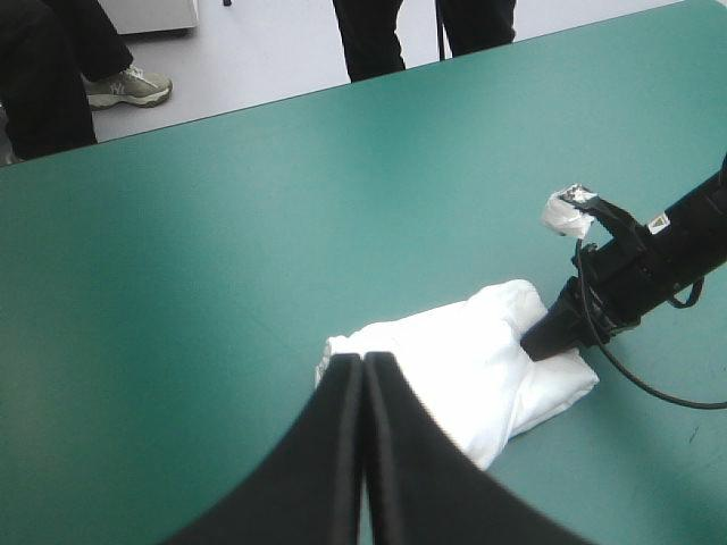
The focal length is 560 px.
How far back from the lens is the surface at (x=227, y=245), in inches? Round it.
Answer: roughly 23 in
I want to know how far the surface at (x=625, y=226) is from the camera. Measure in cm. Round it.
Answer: roughly 40 cm
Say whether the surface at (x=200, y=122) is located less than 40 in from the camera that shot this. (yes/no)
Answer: yes
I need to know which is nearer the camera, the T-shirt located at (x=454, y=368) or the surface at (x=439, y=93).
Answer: the T-shirt located at (x=454, y=368)
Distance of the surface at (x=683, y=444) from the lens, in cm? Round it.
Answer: roughly 48 cm
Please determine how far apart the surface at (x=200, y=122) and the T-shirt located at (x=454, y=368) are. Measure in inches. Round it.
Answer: roughly 16 in
